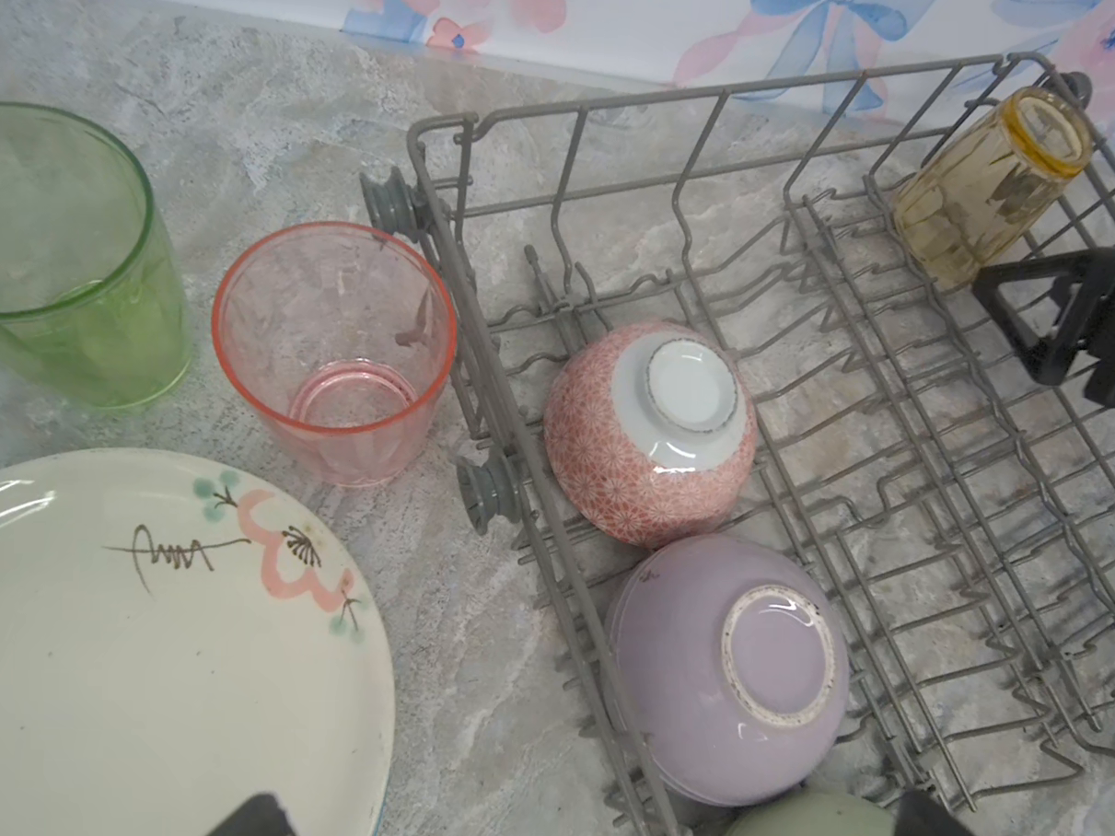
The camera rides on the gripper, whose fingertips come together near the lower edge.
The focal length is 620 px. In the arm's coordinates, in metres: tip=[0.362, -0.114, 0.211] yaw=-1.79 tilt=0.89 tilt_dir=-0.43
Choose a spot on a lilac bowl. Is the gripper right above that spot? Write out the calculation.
Lilac bowl: at (724, 623)
Going straight down, the gripper lands at: (469, 777)
Gap right in the image ≈ 0.089 m
Gap up in the image ≈ 0.053 m
Image right, in the arm's axes = (cos(yaw), sin(yaw)) = (cos(-1.79), sin(-1.79)) = (-0.217, -0.976)
Image up, in the arm's axes = (-sin(yaw), cos(yaw)) = (0.976, -0.217)
Move = gap right · image right + gap up · image up = 0.089 · (-0.217, -0.976) + 0.053 · (0.976, -0.217) = (0.032, -0.098) m
Goal = tip + move = (0.362, -0.114) + (0.032, -0.098) = (0.394, -0.212) m
Length of the move = √(0.032² + (-0.098)²) = 0.103 m
Lined up (within 0.02 m)? 0.103 ≥ 0.02, so no
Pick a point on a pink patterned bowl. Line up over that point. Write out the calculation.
Pink patterned bowl: at (649, 420)
Going straight down, the gripper lands at: (469, 777)
Gap right in the image ≈ 0.068 m
Gap up in the image ≈ 0.142 m
Image right, in the arm's axes = (cos(yaw), sin(yaw)) = (cos(-1.79), sin(-1.79)) = (-0.217, -0.976)
Image up, in the arm's axes = (-sin(yaw), cos(yaw)) = (0.976, -0.217)
Move = gap right · image right + gap up · image up = 0.068 · (-0.217, -0.976) + 0.142 · (0.976, -0.217) = (0.124, -0.097) m
Goal = tip + move = (0.362, -0.114) + (0.124, -0.097) = (0.486, -0.211) m
Length of the move = √(0.124² + (-0.097)²) = 0.157 m
Already lined up (within 0.02 m)? 0.157 ≥ 0.02, so no
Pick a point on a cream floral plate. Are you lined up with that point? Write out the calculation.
Cream floral plate: at (91, 650)
Going straight down, the gripper lands at: (469, 777)
Gap right in the image ≈ -0.142 m
Gap up in the image ≈ 0.043 m
Image right, in the arm's axes = (cos(yaw), sin(yaw)) = (cos(-1.79), sin(-1.79)) = (-0.217, -0.976)
Image up, in the arm's axes = (-sin(yaw), cos(yaw)) = (0.976, -0.217)
Move = gap right · image right + gap up · image up = -0.142 · (-0.217, -0.976) + 0.043 · (0.976, -0.217) = (0.073, 0.129) m
Goal = tip + move = (0.362, -0.114) + (0.073, 0.129) = (0.435, 0.015) m
Length of the move = √(0.073² + 0.129²) = 0.148 m
Lined up (within 0.02 m)? 0.148 ≥ 0.02, so no
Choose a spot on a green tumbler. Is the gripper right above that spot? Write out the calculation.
Green tumbler: at (5, 167)
Going straight down, the gripper lands at: (469, 777)
Gap right in the image ≈ -0.188 m
Gap up in the image ≈ 0.196 m
Image right, in the arm's axes = (cos(yaw), sin(yaw)) = (cos(-1.79), sin(-1.79)) = (-0.217, -0.976)
Image up, in the arm's axes = (-sin(yaw), cos(yaw)) = (0.976, -0.217)
Move = gap right · image right + gap up · image up = -0.188 · (-0.217, -0.976) + 0.196 · (0.976, -0.217) = (0.232, 0.141) m
Goal = tip + move = (0.362, -0.114) + (0.232, 0.141) = (0.594, 0.027) m
Length of the move = √(0.232² + 0.141²) = 0.271 m
Lined up (within 0.02 m)? 0.271 ≥ 0.02, so no
